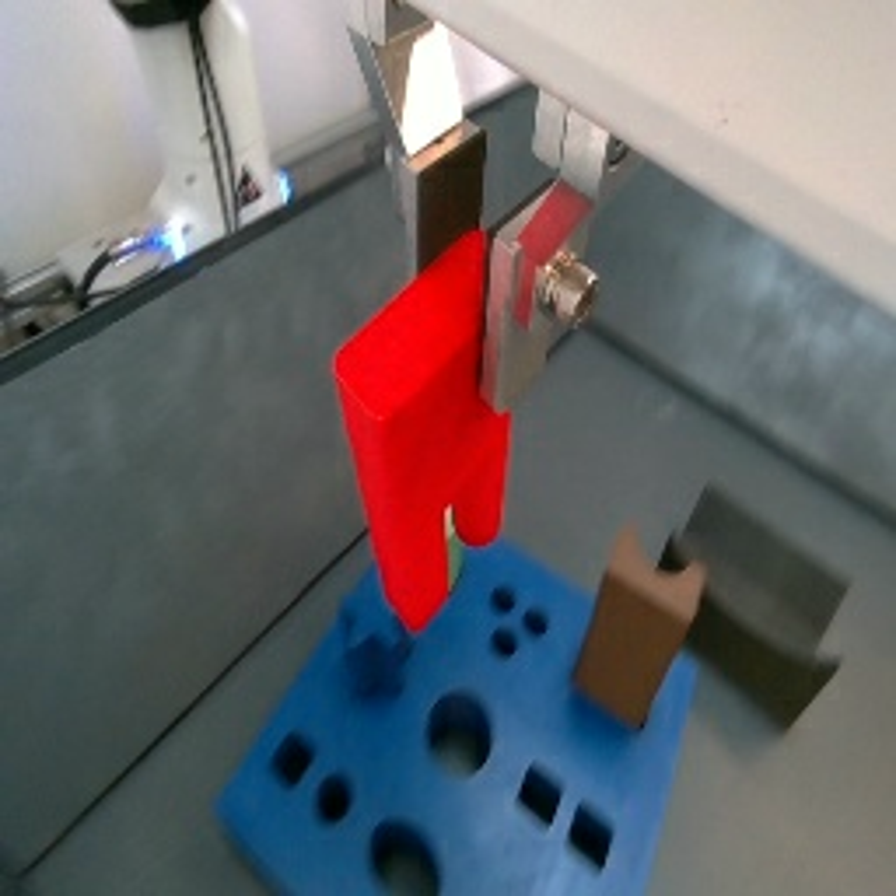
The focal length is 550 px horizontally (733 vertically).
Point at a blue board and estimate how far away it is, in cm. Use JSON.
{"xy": [488, 771], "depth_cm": 33.7}
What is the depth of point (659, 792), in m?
0.332
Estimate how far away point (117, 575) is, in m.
0.380
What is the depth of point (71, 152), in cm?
72.7
